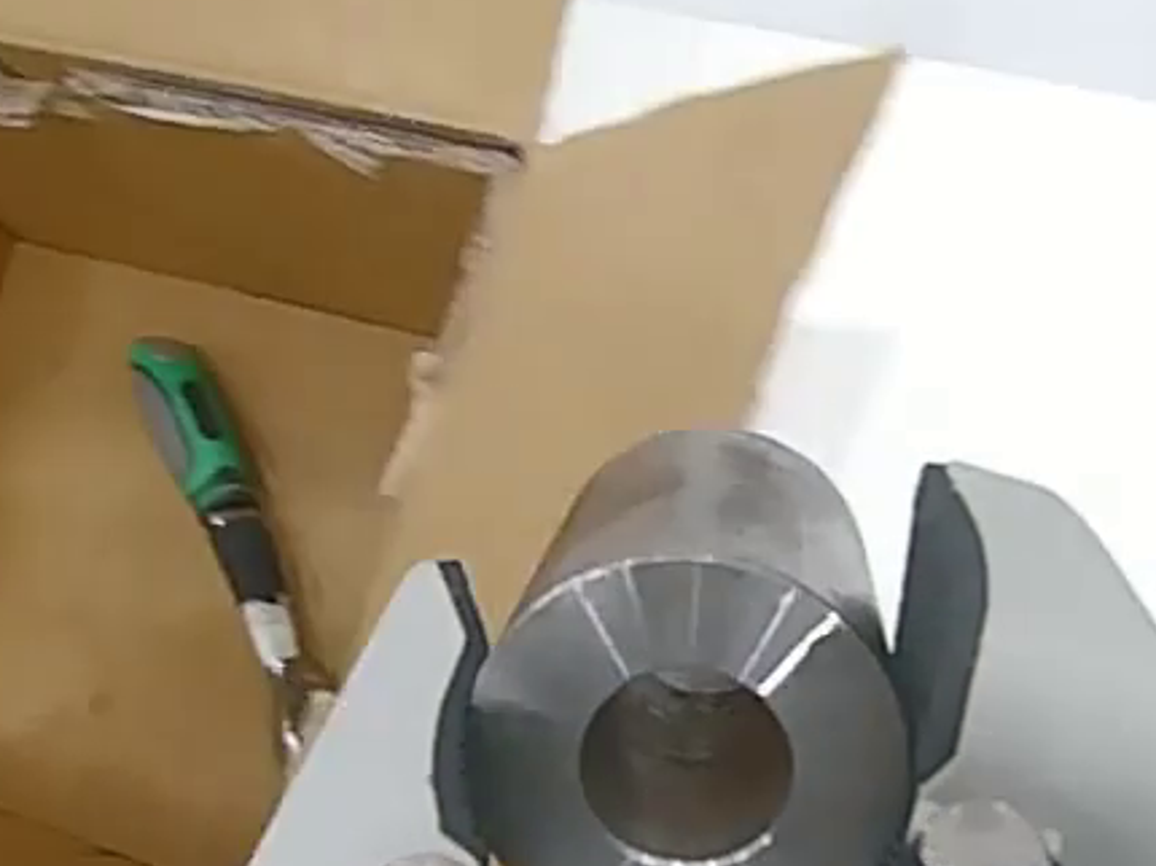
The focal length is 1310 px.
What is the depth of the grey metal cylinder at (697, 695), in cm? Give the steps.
Actual size ~ 3.5 cm
Edges: (471, 749), (882, 651)
Size in pixels = sqrt((882 - 471)**2 + (749 - 651)**2) = 423 px
Distance from the camera = focal length * actual size / size in pixels = 1310 * 3.5 / 423 = 10.8 cm
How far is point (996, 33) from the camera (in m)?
1.134
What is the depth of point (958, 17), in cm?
114.6
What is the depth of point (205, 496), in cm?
46.2
